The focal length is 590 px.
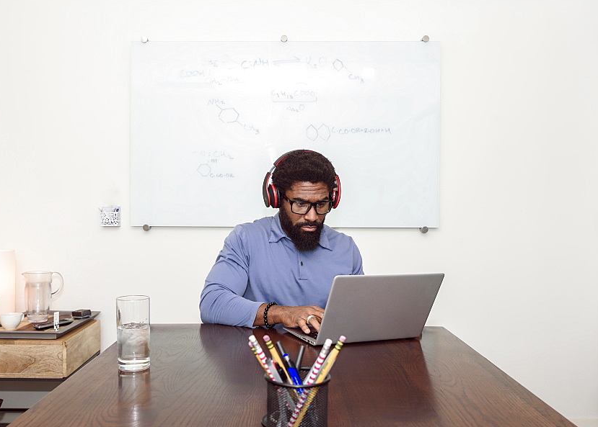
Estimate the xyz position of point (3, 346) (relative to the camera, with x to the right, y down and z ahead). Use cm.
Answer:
(-132, 59, 258)

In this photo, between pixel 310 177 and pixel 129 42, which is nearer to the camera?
pixel 310 177

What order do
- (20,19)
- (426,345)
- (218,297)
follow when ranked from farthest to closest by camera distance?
(20,19) > (218,297) > (426,345)

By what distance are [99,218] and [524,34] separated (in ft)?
8.11

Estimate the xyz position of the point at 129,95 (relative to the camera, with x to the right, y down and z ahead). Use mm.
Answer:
(-905, -631, 3144)

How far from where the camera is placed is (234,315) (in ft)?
6.34

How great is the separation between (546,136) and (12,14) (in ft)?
9.56

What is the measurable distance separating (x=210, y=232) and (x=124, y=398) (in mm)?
2017

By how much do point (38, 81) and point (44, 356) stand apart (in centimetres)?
147

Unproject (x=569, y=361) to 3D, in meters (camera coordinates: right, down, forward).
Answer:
(1.47, 0.81, 3.19)

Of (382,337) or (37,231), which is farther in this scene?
(37,231)

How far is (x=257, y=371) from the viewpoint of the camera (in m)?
1.36

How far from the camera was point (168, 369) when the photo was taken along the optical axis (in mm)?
1390

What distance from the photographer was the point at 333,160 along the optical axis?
124 inches

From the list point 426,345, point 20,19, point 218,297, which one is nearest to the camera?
point 426,345

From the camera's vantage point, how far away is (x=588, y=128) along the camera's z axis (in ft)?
10.4

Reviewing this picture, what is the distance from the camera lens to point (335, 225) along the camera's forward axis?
3.14 meters

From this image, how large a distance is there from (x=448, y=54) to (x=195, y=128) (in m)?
1.40

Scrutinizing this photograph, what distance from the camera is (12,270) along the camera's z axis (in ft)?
9.79

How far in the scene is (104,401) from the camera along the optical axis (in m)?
1.15

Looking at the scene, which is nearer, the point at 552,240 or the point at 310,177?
the point at 310,177

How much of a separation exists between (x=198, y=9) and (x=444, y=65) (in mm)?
1350

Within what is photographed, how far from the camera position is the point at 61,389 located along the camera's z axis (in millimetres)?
1236
